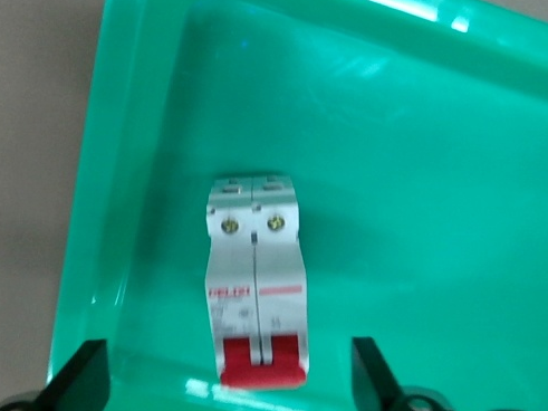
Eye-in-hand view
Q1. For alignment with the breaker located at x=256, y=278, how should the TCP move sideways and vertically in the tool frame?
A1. Slide 1.0 cm right and 3.0 cm up.

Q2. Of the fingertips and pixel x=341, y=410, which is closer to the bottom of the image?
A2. Pixel x=341, y=410 is closer to the bottom edge than the fingertips.

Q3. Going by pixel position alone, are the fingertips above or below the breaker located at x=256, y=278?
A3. In the photo, the fingertips are below the breaker located at x=256, y=278.

